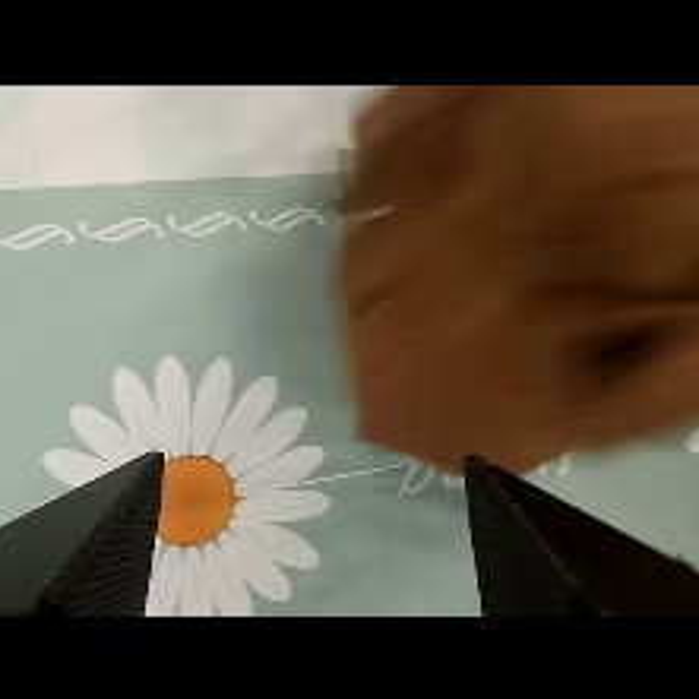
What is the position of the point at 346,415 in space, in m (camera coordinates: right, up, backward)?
(-0.001, -0.029, -0.335)

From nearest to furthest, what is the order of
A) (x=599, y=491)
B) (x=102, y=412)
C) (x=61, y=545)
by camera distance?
(x=61, y=545), (x=102, y=412), (x=599, y=491)

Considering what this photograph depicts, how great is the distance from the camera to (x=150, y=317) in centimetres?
30.6

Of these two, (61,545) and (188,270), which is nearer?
(61,545)

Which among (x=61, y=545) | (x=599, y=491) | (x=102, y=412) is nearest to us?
(x=61, y=545)

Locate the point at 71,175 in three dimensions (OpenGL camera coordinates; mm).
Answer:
(-110, 69, -297)

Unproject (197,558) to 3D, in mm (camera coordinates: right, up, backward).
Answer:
(-63, -86, -311)

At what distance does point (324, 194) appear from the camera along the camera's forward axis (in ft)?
1.10

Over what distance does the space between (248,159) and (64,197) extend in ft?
0.25

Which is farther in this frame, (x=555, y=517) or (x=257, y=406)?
(x=257, y=406)

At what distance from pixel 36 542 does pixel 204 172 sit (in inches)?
10.00

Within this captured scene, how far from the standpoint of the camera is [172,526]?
307 millimetres

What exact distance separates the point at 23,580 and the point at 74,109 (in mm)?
265

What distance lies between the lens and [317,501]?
12.98 inches

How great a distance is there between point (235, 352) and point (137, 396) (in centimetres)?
4.4

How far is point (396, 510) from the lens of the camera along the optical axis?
1.127 feet

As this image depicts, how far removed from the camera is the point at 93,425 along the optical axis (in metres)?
0.30

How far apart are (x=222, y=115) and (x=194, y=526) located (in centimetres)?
17.2

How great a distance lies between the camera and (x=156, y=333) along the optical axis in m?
0.31

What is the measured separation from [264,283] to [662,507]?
0.780 ft

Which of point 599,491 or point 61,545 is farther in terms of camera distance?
point 599,491

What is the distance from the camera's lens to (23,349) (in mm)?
289

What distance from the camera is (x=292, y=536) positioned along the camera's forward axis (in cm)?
32.5
